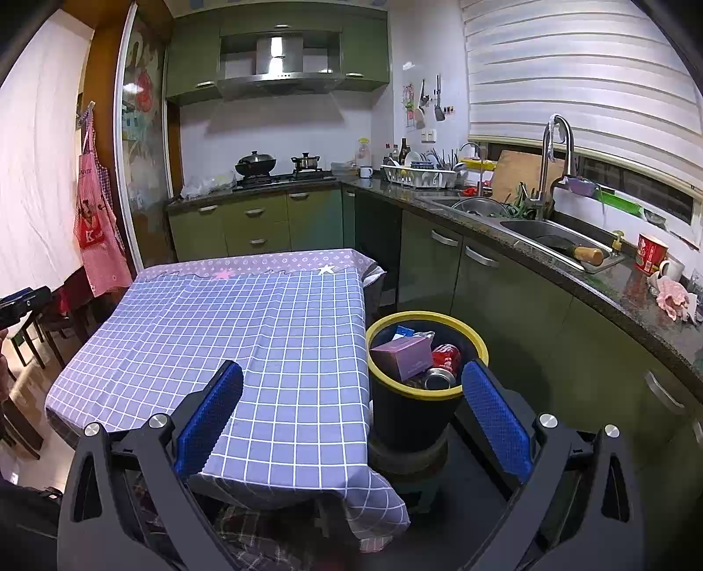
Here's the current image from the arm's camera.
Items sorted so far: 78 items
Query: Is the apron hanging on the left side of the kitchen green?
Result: No, the apron hanging on the left is pink.
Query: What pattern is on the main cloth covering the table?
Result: It has a checked grid of white lines.
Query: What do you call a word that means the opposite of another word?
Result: A word that means the opposite of another is called an antonym.
Query: What distance separates the red can at pixel (446, 354) from the camera (mm)? No need to be exact. Return JSON.
Result: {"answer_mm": 475}
Query: Estimate the distance that separates the sink at pixel (549, 240) and the silver can at pixel (437, 379). I need it in mm. No need to be exact. Return JSON.
Result: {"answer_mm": 544}
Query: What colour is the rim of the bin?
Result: The rim of the bin is yellow.
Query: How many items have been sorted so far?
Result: 78 items
